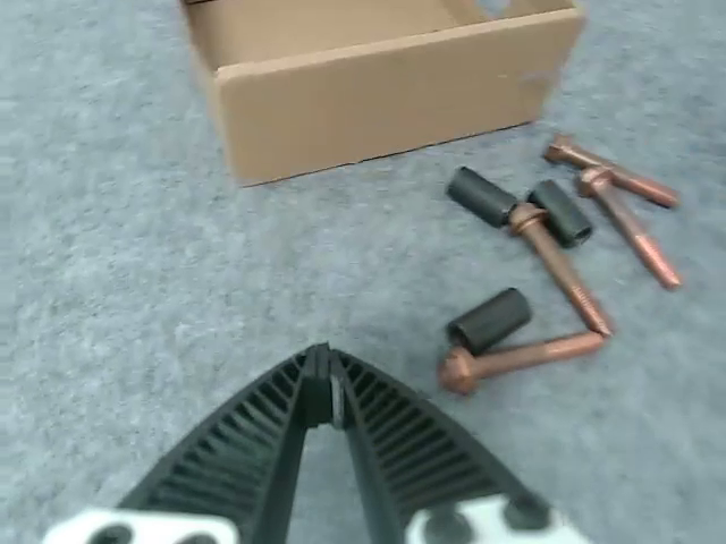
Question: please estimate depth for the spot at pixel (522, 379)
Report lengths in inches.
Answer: 8.7 inches

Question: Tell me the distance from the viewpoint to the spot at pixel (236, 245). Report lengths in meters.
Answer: 0.250 meters

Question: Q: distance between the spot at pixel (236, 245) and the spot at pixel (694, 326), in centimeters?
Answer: 22.1 centimeters

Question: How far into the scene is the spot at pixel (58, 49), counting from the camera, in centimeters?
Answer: 32.5 centimeters

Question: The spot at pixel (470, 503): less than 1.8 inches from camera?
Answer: no

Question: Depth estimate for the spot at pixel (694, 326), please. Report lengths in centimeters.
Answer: 24.2 centimeters

